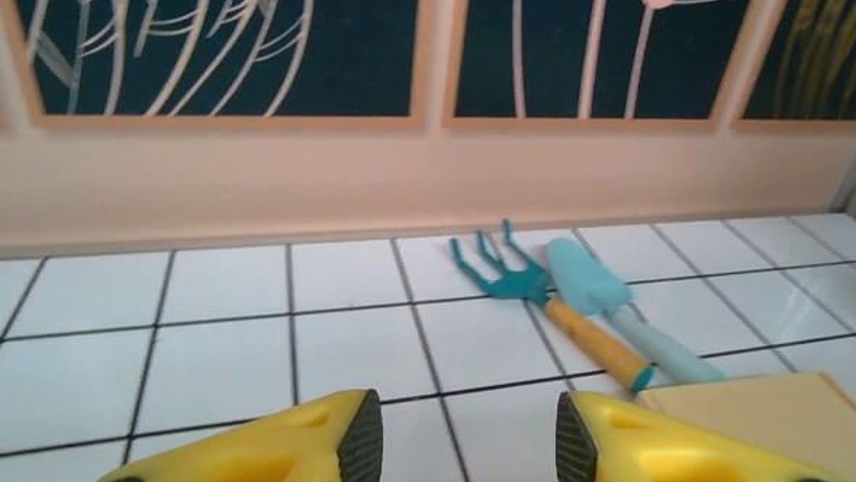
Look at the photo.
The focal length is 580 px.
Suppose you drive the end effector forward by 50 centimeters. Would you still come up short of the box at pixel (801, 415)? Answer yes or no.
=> no
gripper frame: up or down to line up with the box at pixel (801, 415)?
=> The gripper should go down.
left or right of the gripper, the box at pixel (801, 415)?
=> Pretty sure it's right.
